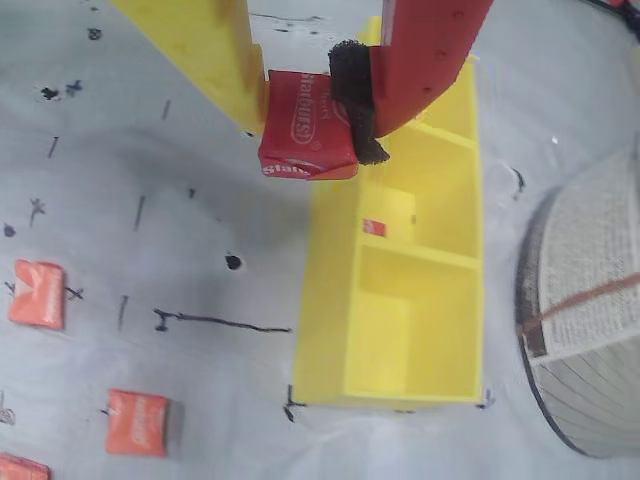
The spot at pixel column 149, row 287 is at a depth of 18cm.
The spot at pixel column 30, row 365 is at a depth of 15cm.
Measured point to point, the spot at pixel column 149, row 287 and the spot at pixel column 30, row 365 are 8cm apart.
